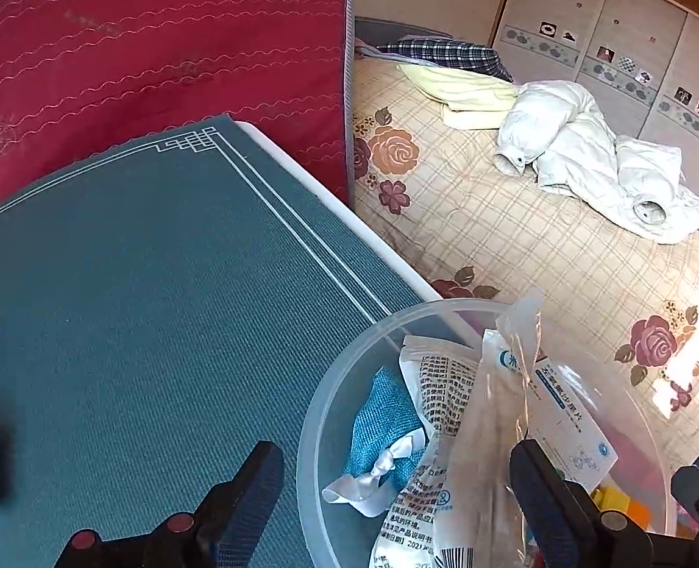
Prompt: Give a pixel on the white jacket, and its distance along the optical axis in m.
Response: (579, 160), 0.761 meters

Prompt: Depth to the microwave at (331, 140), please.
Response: I'd need a view that shows the microwave, and this one doesn't.

Prompt: The bed at (518, 234) is how far from the camera?
Response: ~0.795 meters

Prompt: Measure the straight-line distance from the blue fabric pouch at (385, 436) to the surface at (670, 309).
Response: ~0.897 meters

